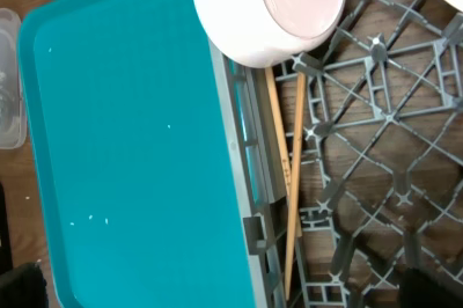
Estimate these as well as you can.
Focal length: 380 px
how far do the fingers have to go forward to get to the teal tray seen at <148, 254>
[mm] 278mm
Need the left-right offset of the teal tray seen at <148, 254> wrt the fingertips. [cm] Left by 9.0cm
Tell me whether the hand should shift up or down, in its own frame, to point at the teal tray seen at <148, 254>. Down
